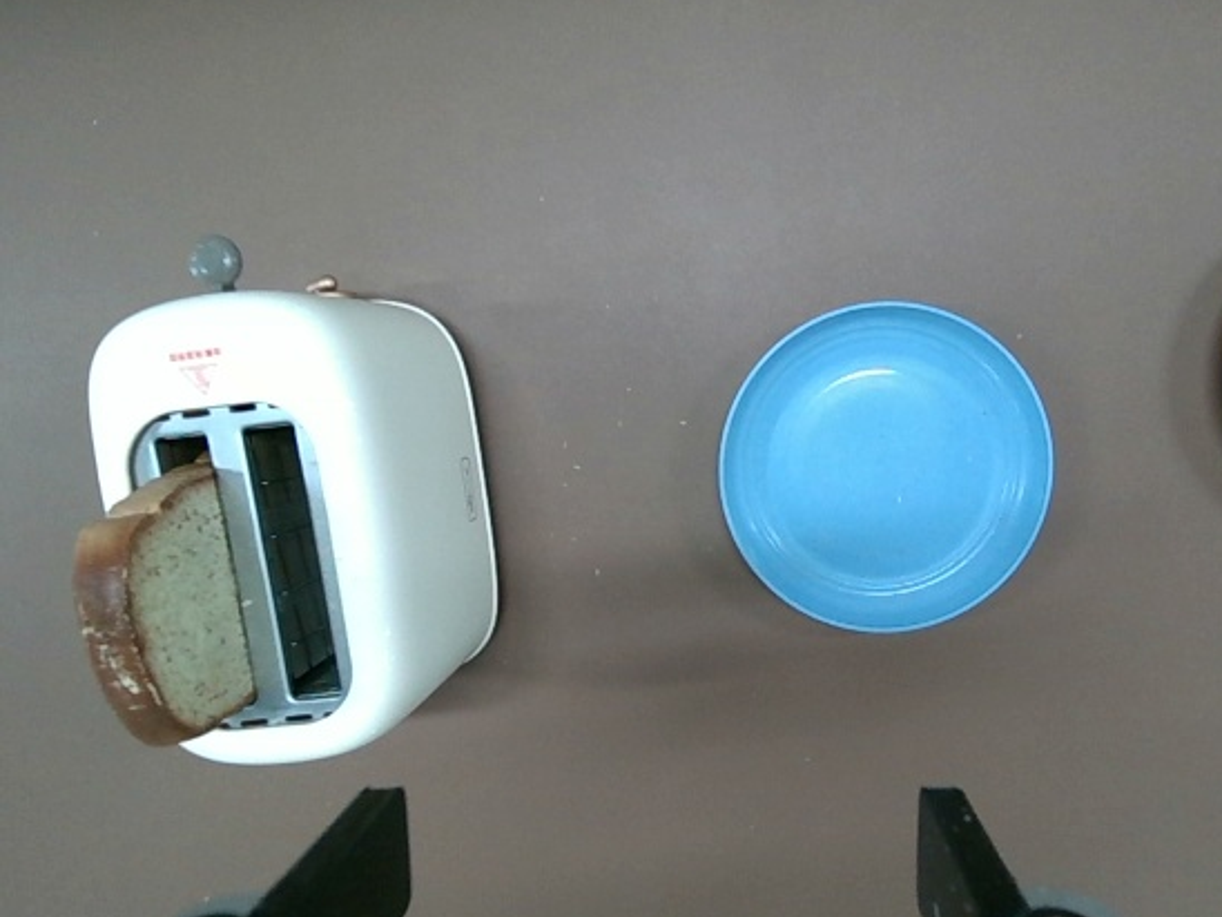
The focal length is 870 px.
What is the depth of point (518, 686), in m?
0.568
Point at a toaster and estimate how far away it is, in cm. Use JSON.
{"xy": [324, 400], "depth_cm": 38.6}
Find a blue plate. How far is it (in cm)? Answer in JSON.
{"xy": [884, 458], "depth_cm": 53.3}
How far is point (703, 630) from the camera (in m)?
0.558
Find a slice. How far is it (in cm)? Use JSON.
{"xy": [157, 585], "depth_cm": 34.2}
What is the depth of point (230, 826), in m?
0.589
